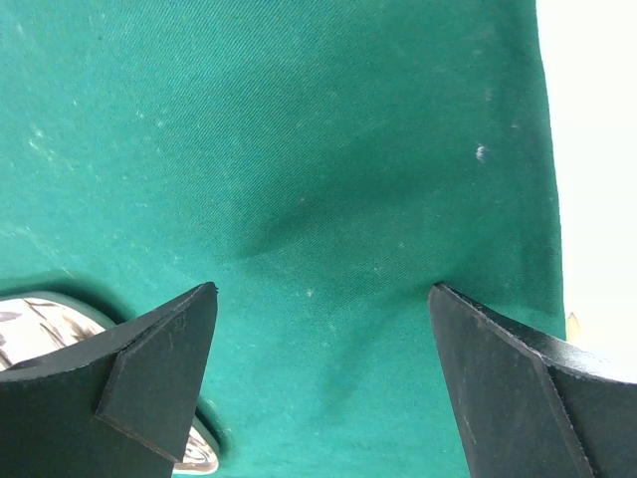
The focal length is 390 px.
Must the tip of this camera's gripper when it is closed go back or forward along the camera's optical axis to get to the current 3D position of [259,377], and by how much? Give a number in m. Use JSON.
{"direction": "forward", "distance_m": 0.055}

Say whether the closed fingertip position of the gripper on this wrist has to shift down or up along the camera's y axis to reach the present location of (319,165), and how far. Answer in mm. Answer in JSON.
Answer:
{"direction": "up", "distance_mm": 44}

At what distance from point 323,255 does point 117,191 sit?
3.36 inches

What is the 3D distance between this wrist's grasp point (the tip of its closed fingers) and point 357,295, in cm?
1.7

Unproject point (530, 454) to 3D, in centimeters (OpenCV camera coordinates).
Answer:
(4.1, 4.2, 7.8)

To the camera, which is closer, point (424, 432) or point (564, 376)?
point (564, 376)

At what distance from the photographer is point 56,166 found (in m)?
0.15

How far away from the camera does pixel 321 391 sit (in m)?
0.20

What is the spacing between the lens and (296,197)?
13.8 cm

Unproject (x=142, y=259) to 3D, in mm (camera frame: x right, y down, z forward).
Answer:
(-81, 6, 172)

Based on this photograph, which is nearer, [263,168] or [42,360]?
[42,360]

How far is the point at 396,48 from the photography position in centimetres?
10.5

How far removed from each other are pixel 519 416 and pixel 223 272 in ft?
0.40

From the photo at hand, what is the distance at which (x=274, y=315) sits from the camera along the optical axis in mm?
175

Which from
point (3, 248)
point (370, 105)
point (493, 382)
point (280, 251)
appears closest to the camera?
point (493, 382)

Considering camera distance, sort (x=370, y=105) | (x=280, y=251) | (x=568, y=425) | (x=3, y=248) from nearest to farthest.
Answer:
(x=568, y=425) → (x=370, y=105) → (x=280, y=251) → (x=3, y=248)

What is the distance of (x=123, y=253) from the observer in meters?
0.17

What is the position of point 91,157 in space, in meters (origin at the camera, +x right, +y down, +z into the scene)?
(-0.089, -0.033, 0.147)

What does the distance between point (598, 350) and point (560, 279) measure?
4.0 cm

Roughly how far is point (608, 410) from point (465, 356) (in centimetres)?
5.6

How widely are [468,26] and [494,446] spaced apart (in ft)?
0.34

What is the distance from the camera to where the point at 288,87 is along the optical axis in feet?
0.38

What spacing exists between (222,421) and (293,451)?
1.87 inches

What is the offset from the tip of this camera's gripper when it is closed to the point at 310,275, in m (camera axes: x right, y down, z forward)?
(-0.005, -0.006, 0.008)

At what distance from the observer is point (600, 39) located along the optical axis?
96mm

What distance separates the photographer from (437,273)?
14.4 centimetres
